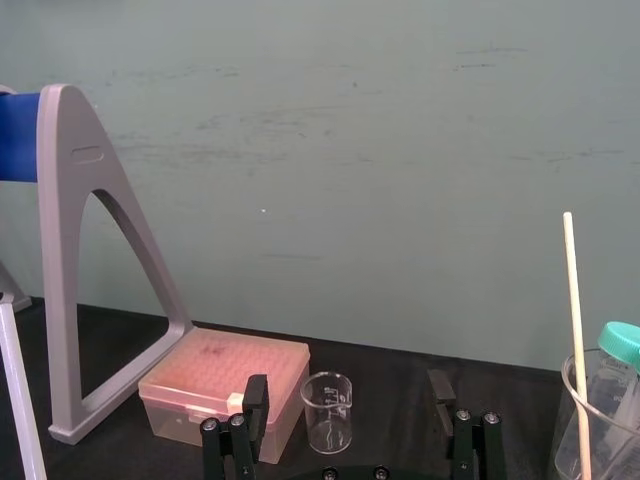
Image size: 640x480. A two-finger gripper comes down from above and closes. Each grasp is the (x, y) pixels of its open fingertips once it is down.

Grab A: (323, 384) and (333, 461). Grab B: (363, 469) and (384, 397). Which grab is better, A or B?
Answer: A

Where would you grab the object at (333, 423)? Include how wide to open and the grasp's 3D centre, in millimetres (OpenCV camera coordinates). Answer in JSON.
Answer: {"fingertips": [[334, 461], [360, 392]], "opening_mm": 70, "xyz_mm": [19, 137, 302]}

